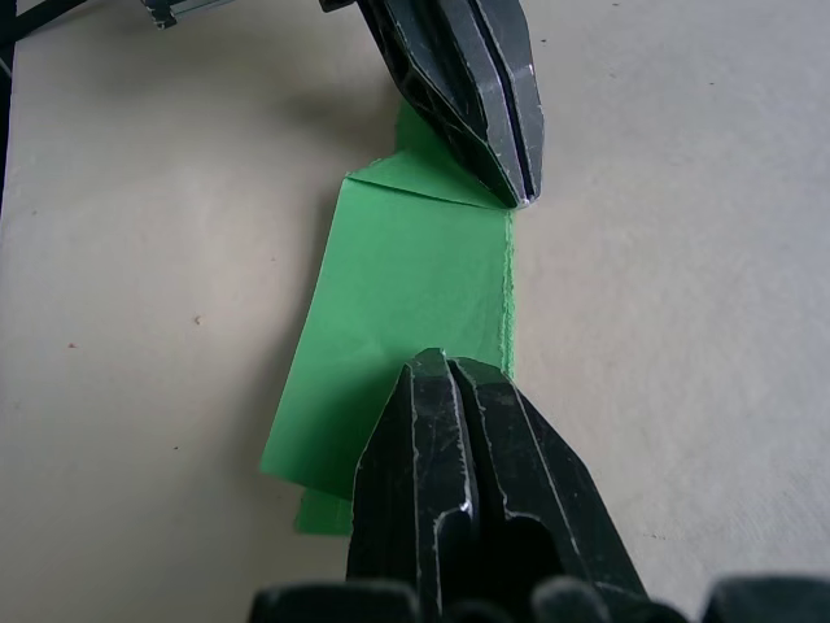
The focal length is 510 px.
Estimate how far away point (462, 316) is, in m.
0.113
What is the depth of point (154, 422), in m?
0.108
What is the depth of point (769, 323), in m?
0.108
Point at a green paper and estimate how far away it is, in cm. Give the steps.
Pixel: (416, 273)
Edge pixels: (310, 307), (511, 366)
Apparent span = sqrt((511 - 310)**2 + (366 - 307)**2) = 209 px
Real span ~ 4.6 cm
Distance = focal length * real span / apparent span = 510 * 4.6 / 209 = 11.2 cm
